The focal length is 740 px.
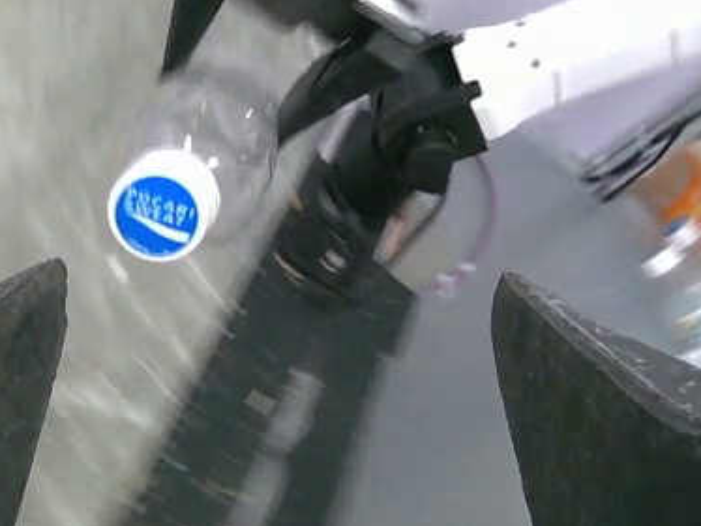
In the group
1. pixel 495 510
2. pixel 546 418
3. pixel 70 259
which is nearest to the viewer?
pixel 546 418

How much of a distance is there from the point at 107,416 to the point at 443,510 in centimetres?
22.9

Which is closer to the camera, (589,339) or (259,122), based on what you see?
(589,339)

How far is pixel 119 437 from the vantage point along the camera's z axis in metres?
0.400

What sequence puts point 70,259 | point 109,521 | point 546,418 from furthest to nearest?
1. point 70,259
2. point 109,521
3. point 546,418

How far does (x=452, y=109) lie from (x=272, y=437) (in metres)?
0.233

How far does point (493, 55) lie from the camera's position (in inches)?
18.48

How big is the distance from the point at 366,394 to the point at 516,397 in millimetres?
376

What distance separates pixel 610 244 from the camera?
783mm

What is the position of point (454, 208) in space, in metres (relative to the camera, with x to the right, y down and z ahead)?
(0.092, -0.049, 0.658)

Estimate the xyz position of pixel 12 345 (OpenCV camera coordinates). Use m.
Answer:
(-0.057, 0.014, 0.121)

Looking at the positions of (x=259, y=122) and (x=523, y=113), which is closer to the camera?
(x=259, y=122)

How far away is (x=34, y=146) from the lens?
1.478 ft

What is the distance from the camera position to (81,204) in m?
0.451

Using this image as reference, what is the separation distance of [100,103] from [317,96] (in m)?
0.240

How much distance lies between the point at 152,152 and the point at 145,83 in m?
0.349

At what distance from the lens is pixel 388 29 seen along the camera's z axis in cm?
29.0

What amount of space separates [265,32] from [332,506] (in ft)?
1.313

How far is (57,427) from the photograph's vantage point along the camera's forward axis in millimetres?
383

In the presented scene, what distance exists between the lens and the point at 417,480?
496 millimetres

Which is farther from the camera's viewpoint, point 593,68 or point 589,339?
point 593,68

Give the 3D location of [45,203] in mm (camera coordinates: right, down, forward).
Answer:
(-187, -37, 437)

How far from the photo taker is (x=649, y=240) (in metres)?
0.827
